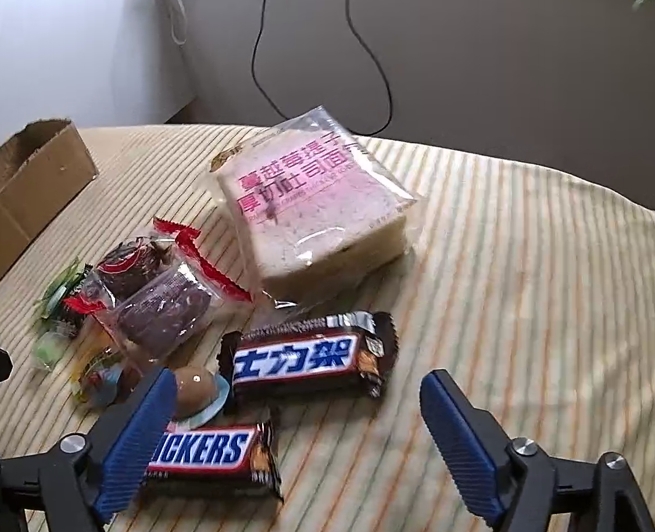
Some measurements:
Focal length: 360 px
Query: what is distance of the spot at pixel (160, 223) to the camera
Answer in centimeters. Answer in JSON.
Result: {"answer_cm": 20.8}
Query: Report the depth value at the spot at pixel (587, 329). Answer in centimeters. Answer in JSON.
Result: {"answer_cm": 14.8}
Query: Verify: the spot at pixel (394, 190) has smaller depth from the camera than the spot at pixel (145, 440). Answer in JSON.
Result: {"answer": false}
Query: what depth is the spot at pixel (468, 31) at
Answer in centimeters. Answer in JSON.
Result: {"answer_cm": 39.6}
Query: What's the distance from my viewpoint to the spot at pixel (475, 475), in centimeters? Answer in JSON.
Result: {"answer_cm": 7.0}
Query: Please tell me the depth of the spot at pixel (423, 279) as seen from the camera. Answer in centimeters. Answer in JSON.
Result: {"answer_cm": 18.0}
